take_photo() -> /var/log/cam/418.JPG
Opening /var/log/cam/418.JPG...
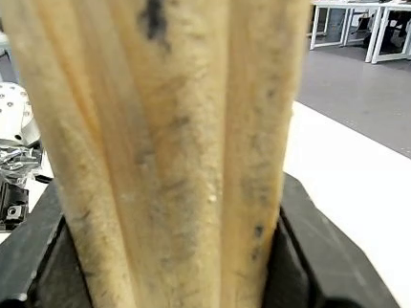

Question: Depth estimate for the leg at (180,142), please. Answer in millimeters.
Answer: 53mm.

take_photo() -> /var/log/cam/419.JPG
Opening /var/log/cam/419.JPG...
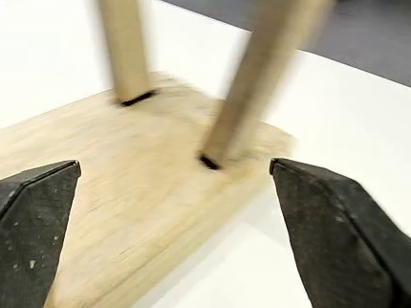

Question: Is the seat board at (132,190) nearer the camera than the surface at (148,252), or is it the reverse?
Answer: The surface at (148,252).

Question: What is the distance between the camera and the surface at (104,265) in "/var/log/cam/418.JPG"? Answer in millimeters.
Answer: 63mm.

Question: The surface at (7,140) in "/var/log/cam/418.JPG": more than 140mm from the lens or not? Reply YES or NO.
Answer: YES.

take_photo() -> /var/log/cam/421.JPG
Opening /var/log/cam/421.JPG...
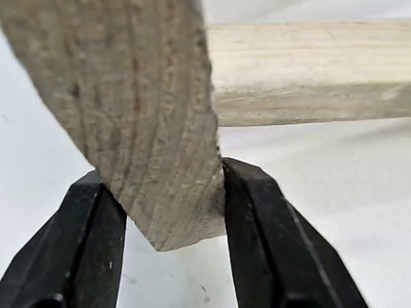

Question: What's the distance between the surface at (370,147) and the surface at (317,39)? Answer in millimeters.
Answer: 53mm.

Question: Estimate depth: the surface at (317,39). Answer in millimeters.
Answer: 122mm.

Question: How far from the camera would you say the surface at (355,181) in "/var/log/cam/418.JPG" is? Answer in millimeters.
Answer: 416mm.

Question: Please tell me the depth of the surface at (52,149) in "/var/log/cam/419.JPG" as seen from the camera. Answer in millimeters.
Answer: 191mm.

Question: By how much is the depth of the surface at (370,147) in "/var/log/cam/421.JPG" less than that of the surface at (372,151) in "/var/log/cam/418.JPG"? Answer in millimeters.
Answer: 347mm.

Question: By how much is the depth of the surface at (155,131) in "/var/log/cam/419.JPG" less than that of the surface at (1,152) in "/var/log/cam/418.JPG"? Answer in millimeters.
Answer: 45mm.

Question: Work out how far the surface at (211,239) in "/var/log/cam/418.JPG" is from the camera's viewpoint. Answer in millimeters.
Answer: 61mm.

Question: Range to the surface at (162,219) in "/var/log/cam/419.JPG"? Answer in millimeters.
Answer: 151mm.

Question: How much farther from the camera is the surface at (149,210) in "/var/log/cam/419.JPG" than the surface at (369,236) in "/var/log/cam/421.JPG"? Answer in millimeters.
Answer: 38mm.

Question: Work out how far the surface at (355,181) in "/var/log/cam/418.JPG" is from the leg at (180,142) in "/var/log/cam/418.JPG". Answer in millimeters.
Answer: 418mm.

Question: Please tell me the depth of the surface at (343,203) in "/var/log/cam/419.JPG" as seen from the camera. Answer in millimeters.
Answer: 67mm.

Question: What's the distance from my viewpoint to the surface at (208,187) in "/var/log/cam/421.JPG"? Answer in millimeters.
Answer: 76mm.

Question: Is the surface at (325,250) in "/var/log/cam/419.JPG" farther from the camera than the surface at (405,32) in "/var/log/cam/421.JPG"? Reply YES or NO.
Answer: NO.

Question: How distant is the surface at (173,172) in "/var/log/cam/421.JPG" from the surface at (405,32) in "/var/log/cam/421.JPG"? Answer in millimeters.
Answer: 117mm.

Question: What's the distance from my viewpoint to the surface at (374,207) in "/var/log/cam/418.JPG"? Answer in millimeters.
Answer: 371mm.

